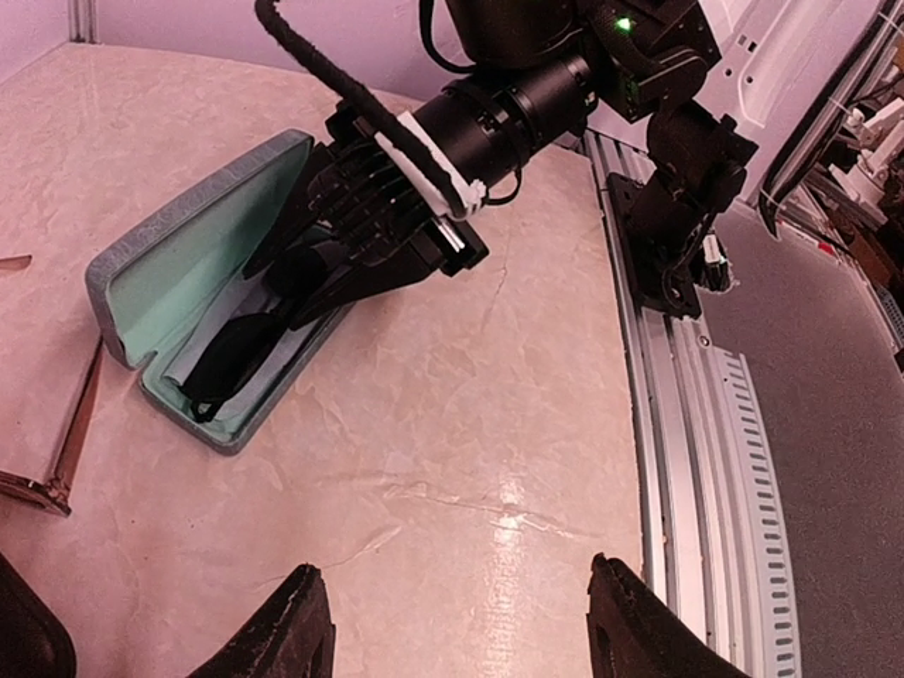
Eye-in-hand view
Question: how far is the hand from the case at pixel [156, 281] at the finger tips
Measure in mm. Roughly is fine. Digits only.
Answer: 197

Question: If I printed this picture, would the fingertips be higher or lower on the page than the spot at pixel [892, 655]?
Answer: higher

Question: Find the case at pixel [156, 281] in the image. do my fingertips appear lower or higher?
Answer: lower

